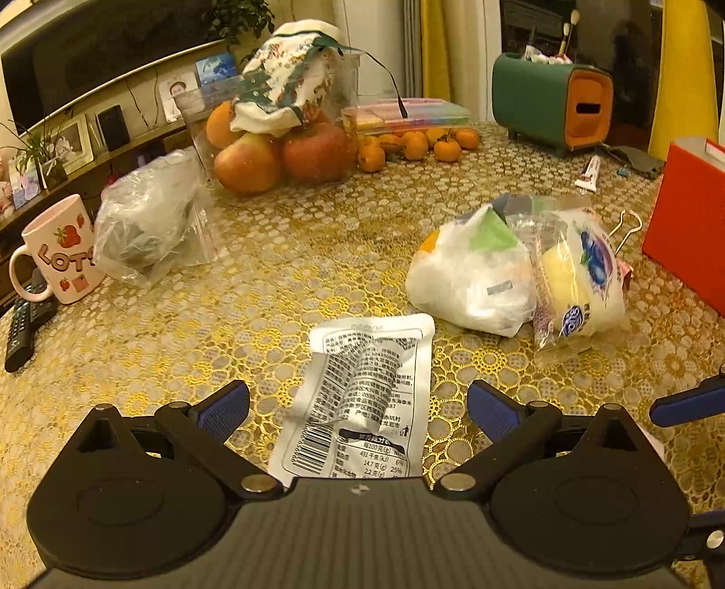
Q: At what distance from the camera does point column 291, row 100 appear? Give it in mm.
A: About 303 mm
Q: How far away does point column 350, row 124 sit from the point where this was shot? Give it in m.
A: About 0.391 m
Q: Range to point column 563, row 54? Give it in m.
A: About 0.385 m
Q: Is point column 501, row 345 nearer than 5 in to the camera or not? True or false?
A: False
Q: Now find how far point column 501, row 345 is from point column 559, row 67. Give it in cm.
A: About 41.1 cm
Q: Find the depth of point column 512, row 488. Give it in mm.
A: About 54 mm
